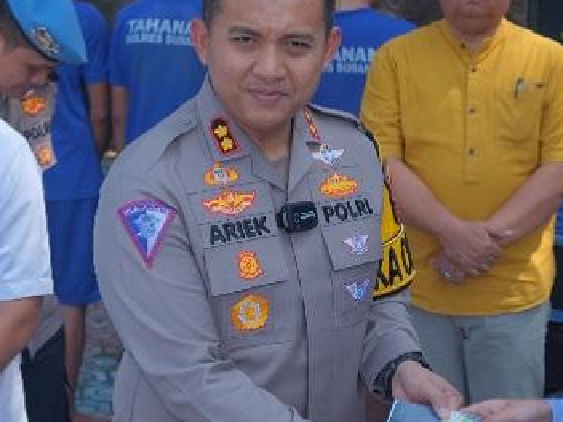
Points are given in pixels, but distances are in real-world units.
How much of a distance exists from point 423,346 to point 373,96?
864 mm

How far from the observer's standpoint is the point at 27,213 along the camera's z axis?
12.0 ft

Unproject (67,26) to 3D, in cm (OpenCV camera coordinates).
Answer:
(-62, -53, 444)

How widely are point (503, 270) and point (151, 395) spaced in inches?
85.6

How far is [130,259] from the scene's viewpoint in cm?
297

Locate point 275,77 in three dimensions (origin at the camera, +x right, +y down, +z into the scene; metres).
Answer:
(-0.01, -0.26, 2.98)

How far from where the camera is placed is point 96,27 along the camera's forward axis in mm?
6796

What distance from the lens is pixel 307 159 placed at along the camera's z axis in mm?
3144

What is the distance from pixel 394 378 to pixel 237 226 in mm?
507

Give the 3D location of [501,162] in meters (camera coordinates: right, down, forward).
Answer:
(0.72, -0.16, 4.99)

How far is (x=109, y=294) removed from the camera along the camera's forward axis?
10.0 ft

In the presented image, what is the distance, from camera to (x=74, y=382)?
688cm

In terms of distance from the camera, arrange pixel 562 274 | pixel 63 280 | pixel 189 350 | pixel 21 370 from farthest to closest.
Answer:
pixel 63 280 > pixel 562 274 > pixel 21 370 > pixel 189 350

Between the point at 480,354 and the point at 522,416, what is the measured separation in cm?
194

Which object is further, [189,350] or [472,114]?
[472,114]

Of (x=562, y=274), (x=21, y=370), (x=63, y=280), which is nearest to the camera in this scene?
(x=21, y=370)

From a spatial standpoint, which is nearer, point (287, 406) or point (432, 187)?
point (287, 406)

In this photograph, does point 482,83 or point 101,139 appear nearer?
point 482,83

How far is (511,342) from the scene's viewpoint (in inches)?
198

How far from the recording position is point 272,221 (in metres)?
3.06

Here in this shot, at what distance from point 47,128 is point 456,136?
1.34 m

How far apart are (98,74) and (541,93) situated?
2.53 metres

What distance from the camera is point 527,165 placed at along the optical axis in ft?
16.4
